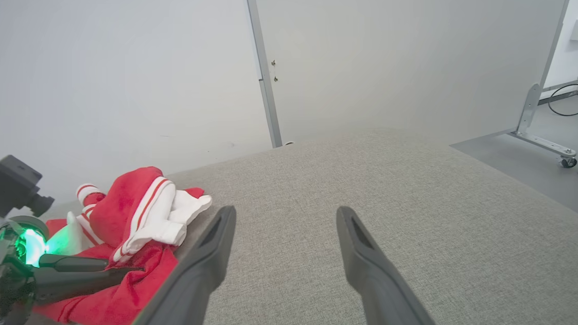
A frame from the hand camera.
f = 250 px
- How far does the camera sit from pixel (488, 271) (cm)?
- 20.0 cm
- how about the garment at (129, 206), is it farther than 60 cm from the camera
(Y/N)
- N
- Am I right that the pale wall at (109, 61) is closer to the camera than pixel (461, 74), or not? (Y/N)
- Y
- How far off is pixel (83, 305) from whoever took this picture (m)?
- 0.187 m
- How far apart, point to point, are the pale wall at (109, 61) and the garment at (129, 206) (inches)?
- 17.2 in
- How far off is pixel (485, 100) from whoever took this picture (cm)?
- 91.2 cm
